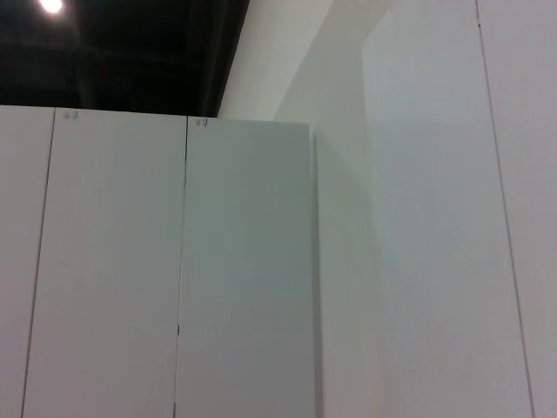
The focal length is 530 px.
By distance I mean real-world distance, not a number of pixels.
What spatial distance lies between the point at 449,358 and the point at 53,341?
97.4 centimetres

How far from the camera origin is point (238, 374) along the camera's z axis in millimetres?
1248

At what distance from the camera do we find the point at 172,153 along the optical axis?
1426 millimetres

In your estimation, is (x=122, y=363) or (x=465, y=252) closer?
(x=465, y=252)

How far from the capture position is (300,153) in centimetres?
141.9

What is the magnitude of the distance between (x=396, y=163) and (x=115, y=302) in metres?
0.81

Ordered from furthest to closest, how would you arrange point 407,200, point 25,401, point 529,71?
point 25,401 → point 407,200 → point 529,71

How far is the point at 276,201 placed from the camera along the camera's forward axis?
1.37 m

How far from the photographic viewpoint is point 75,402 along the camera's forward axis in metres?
1.24

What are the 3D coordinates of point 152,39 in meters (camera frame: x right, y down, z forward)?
(-1.333, -1.730, 5.380)

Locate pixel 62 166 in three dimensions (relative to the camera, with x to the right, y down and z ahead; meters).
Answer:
(-0.588, -0.115, 1.408)

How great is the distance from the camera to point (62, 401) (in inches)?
48.59

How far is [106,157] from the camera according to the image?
55.99 inches

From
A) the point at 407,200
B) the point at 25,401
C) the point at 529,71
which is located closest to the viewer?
the point at 529,71

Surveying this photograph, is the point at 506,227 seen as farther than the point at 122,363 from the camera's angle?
No

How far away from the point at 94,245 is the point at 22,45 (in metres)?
4.75

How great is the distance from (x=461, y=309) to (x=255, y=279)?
2.344 feet

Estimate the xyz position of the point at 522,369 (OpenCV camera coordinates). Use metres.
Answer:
(0.250, 0.167, 0.559)

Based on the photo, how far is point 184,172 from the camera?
1405mm

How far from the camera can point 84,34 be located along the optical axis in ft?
17.17

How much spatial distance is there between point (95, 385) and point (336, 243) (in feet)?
2.17

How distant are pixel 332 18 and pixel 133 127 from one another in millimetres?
613

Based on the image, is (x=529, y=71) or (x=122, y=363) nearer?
(x=529, y=71)
